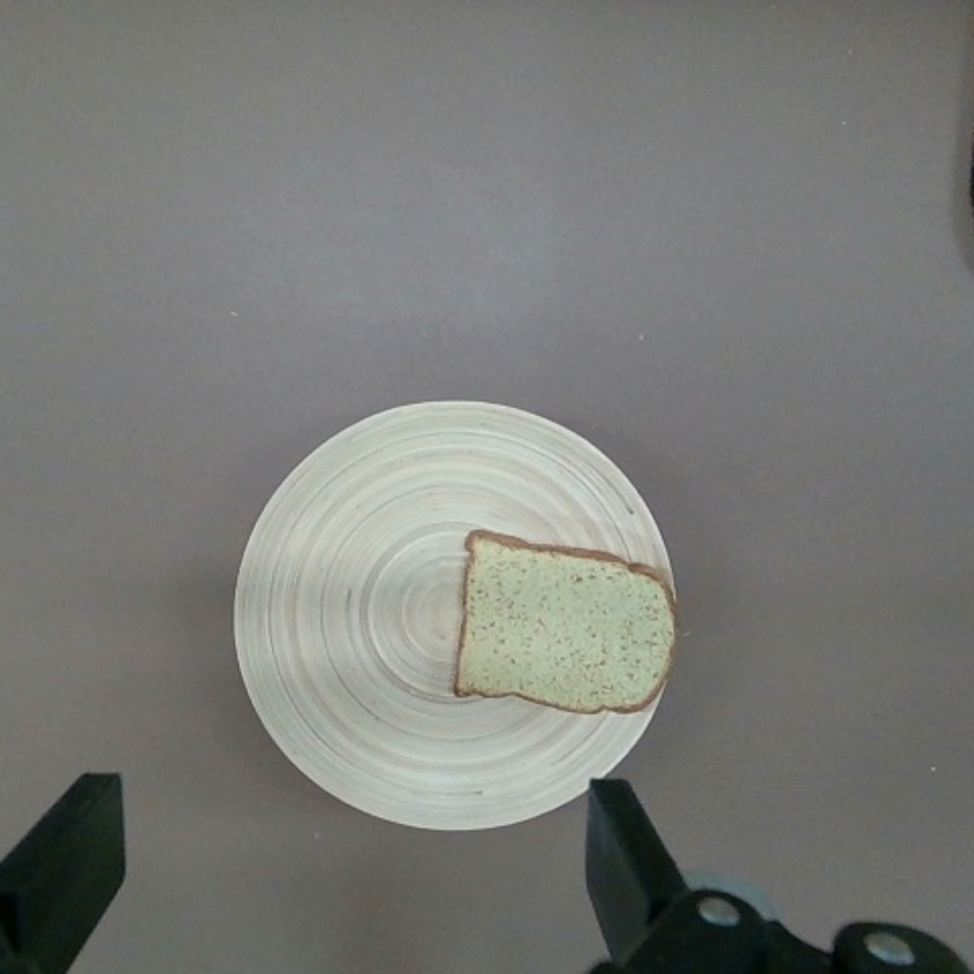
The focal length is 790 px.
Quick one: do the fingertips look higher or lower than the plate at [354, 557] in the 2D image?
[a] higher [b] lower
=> [b] lower
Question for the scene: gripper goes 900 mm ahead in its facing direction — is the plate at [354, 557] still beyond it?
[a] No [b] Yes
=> [a] No
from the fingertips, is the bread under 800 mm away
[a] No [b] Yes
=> [b] Yes
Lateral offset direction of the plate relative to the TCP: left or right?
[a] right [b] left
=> [b] left
